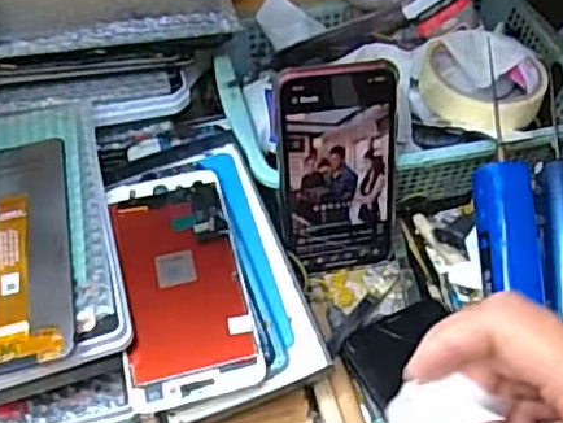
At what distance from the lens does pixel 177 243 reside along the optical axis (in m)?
0.461

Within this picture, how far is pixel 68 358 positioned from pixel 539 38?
42.5cm

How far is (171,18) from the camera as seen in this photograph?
0.492 meters

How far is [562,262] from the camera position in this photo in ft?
1.491

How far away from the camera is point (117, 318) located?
1.335ft

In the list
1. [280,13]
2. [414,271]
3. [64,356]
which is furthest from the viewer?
[280,13]

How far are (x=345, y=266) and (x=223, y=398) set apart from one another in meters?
0.139

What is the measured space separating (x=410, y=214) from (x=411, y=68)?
0.369 feet

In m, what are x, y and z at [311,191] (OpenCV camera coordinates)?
(0.020, -0.013, 0.472)

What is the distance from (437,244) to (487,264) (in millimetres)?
64

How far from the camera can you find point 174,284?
44.2 cm

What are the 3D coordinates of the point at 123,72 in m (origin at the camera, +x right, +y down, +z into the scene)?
(-0.108, -0.096, 0.521)

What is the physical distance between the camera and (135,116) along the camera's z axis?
51.7 centimetres

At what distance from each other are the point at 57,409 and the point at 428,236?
267 millimetres

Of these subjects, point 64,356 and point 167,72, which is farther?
point 167,72

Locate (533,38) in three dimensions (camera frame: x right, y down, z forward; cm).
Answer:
(20.6, -14.1, 58.5)

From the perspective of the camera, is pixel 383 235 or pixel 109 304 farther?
pixel 383 235

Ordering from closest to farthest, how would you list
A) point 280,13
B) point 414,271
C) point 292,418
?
point 292,418, point 414,271, point 280,13

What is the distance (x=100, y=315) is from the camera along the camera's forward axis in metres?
0.406

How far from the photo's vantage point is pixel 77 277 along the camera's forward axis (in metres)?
0.418

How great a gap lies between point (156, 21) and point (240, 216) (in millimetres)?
138

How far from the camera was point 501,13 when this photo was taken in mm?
609

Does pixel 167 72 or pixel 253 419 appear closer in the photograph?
pixel 253 419
